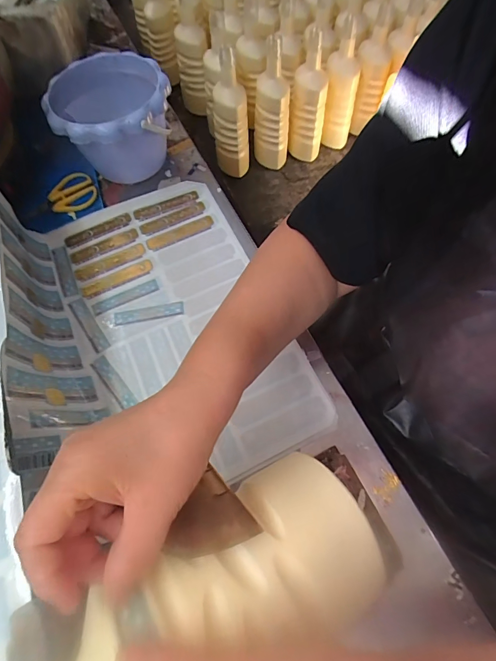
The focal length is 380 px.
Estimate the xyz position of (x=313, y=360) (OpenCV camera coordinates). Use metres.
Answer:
(0.074, 0.033, 0.434)

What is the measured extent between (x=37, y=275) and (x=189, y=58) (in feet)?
2.423

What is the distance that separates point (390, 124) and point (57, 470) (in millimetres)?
292

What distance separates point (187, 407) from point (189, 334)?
0.233 m

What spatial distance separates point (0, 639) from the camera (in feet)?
0.776

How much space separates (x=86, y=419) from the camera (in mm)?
399

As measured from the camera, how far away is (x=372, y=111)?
36.27 inches

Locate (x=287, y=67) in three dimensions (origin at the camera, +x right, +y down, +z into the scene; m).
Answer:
(0.089, -0.585, 0.848)

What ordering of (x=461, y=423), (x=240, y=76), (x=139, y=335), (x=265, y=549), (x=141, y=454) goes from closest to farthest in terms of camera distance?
1. (x=141, y=454)
2. (x=265, y=549)
3. (x=461, y=423)
4. (x=139, y=335)
5. (x=240, y=76)

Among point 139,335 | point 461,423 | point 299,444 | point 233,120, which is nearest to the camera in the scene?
point 461,423

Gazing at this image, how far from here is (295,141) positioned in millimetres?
900

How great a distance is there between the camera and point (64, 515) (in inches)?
7.76

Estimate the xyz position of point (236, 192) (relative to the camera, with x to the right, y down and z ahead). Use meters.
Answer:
(-0.026, -0.316, 0.880)

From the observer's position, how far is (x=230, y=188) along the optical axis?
889 mm

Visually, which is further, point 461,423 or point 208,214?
point 208,214

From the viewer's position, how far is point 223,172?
2.998 feet

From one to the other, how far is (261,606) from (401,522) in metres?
0.202

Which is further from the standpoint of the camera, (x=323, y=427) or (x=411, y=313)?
(x=323, y=427)

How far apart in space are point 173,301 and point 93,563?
0.989 ft

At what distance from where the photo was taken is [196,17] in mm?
1037

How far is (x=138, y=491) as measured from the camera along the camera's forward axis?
0.208 meters

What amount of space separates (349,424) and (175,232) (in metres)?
0.327

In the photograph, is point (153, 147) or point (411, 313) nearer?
point (411, 313)
